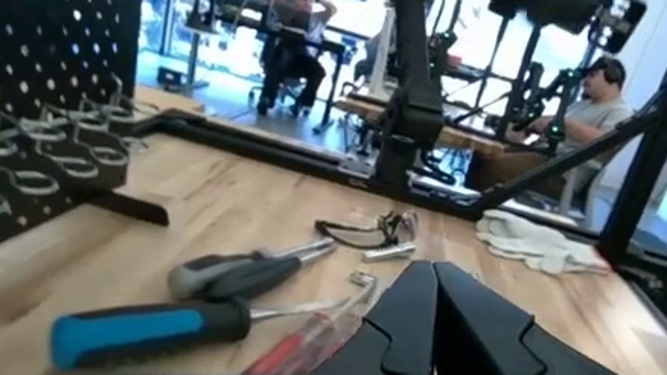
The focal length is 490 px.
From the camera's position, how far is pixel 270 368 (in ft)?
1.090

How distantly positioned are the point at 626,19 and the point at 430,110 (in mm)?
302

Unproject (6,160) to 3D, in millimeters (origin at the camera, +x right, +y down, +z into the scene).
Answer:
(-225, -18, 365)

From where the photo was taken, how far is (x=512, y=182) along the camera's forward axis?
0.814m

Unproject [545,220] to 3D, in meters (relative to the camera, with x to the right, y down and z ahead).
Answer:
(0.389, 0.060, 0.867)

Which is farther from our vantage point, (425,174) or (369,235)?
(425,174)

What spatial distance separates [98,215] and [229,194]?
6.36 inches

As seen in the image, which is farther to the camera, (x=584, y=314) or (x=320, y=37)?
(x=320, y=37)

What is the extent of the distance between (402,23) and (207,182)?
358mm

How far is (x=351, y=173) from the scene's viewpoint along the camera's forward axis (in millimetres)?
782

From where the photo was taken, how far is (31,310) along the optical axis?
0.377 metres

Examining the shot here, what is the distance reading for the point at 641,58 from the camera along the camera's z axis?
3.942 m

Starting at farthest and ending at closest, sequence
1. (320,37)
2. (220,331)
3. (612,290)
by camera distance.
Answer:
(320,37)
(612,290)
(220,331)

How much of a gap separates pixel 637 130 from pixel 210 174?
66.6 centimetres

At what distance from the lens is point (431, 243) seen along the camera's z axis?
66.1 centimetres

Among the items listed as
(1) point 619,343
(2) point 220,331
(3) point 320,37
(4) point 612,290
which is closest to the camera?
(2) point 220,331

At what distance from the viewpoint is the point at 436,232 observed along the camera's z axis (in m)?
0.705

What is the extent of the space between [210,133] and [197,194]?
0.214 meters

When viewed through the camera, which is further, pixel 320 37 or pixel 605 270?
pixel 320 37

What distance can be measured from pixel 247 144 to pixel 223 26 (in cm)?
357.1

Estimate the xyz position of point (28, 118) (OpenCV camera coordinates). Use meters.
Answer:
(-0.217, -0.049, 0.377)

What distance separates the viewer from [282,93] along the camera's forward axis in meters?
4.127

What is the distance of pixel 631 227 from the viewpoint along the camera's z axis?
2.572 ft
